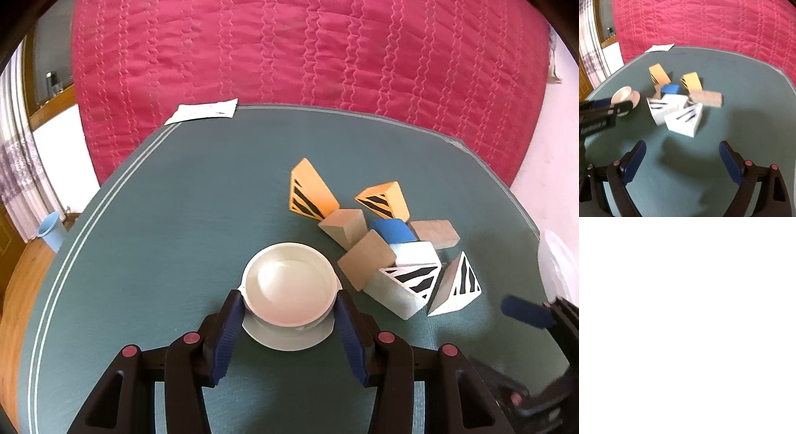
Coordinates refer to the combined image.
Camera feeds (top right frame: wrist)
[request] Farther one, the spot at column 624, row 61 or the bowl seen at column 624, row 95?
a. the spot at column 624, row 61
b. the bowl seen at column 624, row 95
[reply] a
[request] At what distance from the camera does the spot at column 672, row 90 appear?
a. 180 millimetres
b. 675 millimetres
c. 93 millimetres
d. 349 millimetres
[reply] a
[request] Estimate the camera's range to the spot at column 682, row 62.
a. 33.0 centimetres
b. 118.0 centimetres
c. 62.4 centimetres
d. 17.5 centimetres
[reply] a
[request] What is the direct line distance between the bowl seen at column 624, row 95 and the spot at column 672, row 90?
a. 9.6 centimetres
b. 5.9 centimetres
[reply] a
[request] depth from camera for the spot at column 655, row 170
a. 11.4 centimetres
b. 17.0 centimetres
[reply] a
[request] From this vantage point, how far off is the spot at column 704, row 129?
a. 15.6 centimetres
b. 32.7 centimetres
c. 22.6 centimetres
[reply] a
